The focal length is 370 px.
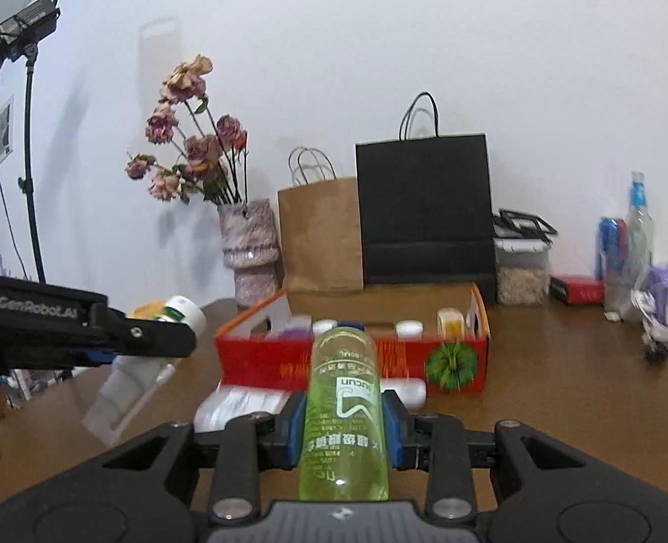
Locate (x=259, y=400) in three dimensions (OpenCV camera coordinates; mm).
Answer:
(-72, 121, 334)

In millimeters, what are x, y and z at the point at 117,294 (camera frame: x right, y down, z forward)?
(-788, 64, 1194)

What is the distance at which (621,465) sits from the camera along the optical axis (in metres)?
0.21

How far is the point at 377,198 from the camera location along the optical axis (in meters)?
0.70

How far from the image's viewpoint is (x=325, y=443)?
0.11 m

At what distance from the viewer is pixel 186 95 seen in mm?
592

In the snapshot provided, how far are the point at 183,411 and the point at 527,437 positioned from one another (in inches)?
16.51

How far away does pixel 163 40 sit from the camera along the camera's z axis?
917mm

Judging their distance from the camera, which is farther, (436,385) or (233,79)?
(233,79)

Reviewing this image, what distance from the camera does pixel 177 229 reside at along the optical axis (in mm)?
1028

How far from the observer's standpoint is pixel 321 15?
75.4cm

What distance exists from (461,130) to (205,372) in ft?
2.19

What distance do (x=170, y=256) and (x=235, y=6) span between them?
30.01 inches

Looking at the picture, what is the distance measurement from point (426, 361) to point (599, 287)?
469 mm

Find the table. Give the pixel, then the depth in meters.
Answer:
(569,400), 0.324 meters

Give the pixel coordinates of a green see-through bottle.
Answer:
[344, 410]

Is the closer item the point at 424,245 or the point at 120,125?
the point at 424,245

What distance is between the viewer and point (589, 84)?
0.58 m

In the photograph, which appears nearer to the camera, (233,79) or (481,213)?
(481,213)
